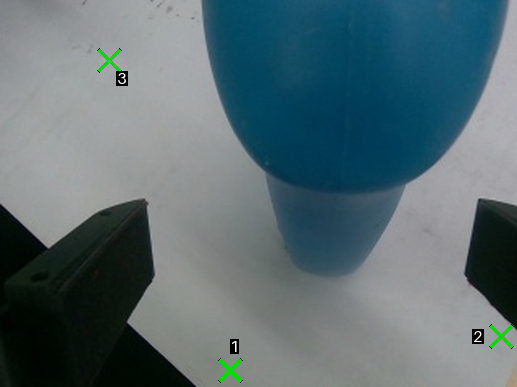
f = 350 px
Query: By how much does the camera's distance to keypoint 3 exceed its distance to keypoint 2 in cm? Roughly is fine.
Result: approx. 11 cm
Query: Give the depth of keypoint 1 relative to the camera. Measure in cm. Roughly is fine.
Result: approx. 22 cm
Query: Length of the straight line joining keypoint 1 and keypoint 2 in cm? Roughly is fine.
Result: approx. 17 cm
